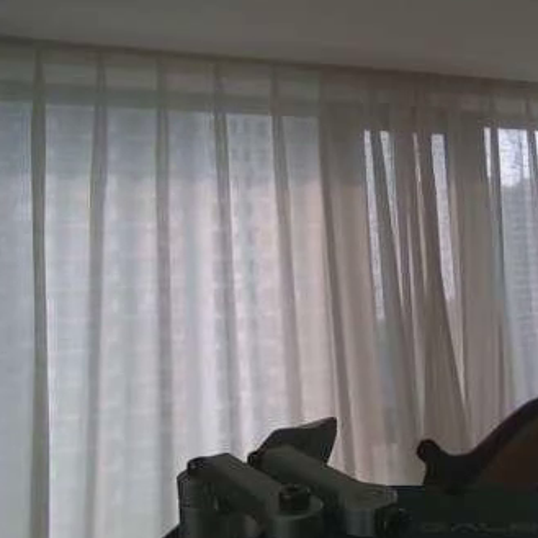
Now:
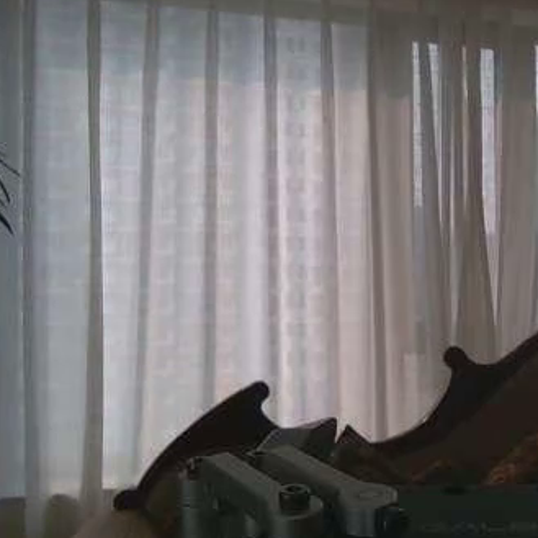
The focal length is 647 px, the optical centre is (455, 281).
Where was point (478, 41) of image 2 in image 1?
[428, 127]
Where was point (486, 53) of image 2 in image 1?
[436, 138]
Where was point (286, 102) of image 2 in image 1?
[239, 192]
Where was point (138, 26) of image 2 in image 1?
[84, 128]
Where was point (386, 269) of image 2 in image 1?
[349, 358]
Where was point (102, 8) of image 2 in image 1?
[46, 112]
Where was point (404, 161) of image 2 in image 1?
[362, 247]
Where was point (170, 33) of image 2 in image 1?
[118, 133]
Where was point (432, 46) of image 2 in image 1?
[384, 134]
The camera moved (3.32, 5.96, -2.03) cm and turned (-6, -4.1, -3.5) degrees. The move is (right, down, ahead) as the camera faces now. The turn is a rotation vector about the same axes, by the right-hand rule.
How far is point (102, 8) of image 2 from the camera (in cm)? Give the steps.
Same point in image 1: (46, 112)
Lens distortion: too large to triangulate
Depth by eye: about 221.3 cm
